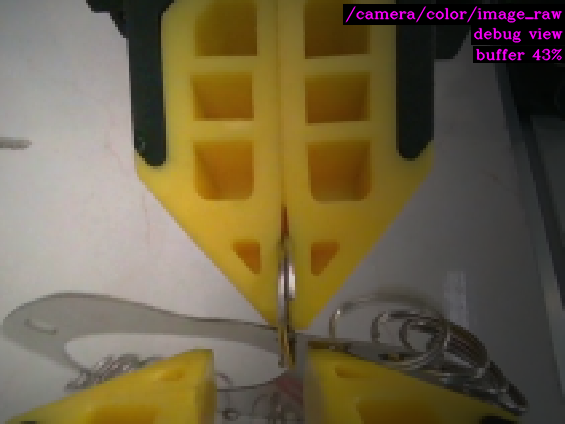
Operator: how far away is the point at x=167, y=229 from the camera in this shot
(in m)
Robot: 0.270 m
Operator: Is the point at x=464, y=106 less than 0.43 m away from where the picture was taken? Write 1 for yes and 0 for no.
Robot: 1
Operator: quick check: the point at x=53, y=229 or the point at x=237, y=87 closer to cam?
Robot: the point at x=237, y=87
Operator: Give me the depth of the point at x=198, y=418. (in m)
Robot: 0.073 m
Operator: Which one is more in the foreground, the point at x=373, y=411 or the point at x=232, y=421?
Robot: the point at x=373, y=411
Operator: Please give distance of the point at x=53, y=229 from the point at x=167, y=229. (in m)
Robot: 0.068 m
